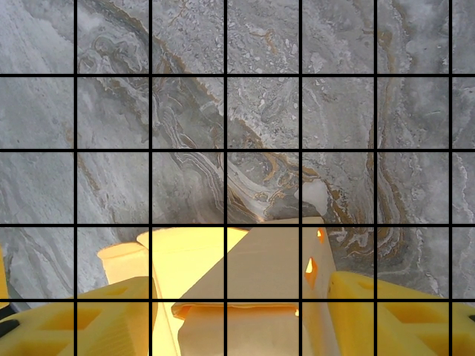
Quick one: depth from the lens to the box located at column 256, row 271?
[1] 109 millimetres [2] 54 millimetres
1

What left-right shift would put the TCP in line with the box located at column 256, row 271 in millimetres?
Right: 6 millimetres

